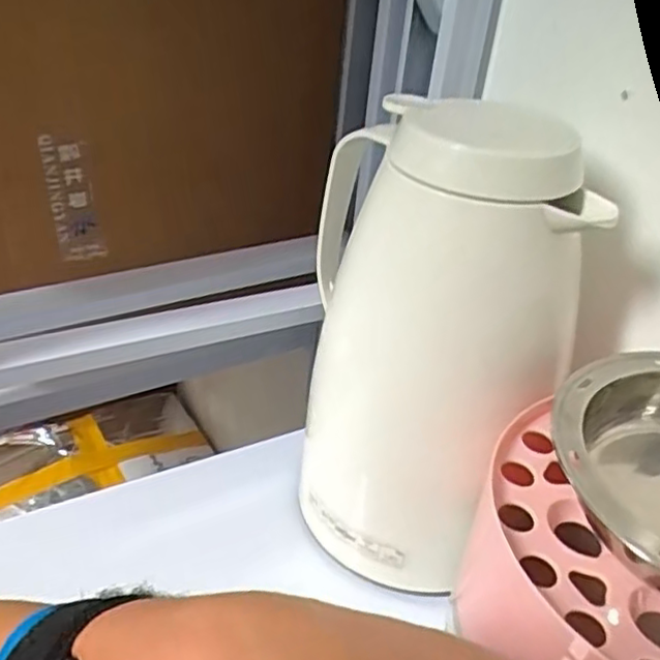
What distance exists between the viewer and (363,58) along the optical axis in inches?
18.96

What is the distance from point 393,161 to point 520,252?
74mm

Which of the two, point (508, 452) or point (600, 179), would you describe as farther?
point (600, 179)

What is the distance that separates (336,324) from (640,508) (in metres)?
0.184

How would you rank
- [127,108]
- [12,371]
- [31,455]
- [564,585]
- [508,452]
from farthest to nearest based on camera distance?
[31,455], [127,108], [12,371], [508,452], [564,585]

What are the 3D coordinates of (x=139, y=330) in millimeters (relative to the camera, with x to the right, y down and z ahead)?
(-124, 0, 449)

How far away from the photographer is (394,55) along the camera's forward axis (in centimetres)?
45.6

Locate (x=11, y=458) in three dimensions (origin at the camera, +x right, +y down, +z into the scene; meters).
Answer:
(-0.505, 0.205, 1.097)

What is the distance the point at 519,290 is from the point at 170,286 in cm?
26.3

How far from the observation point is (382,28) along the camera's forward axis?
0.463m

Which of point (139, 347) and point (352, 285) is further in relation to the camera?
point (139, 347)

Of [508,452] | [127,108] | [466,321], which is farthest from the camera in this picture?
[127,108]

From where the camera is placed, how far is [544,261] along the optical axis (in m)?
0.326

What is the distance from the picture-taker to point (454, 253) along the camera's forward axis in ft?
1.096

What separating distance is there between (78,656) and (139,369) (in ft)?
1.245

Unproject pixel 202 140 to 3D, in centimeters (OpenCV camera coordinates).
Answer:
(-10.9, -16.2, 58.9)

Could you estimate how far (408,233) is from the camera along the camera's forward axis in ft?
1.112

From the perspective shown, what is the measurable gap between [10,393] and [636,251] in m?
0.443

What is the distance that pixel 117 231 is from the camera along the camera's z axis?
0.676 m

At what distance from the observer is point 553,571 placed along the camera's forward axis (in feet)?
0.854

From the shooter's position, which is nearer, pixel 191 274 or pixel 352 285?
pixel 352 285

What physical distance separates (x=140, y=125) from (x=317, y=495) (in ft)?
0.986

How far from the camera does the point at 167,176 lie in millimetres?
618
